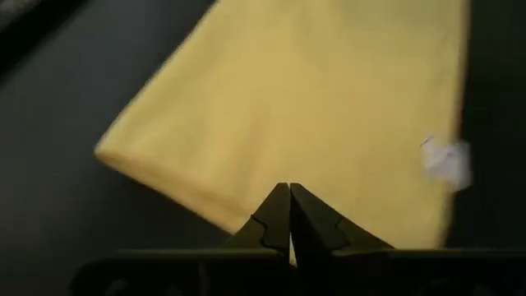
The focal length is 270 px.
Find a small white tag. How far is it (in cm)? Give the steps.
Location: (446, 159)
Opposite edges: (424, 164), (470, 164)
Size in pixels = 470 - 424 = 46 px
True size ≈ 2.3 cm
Depth = focal length * true size / size in pixels = 270 * 2.3 / 46 = 13.5 cm
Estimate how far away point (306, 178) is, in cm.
14.6
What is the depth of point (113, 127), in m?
0.162
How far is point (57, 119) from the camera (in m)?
0.206
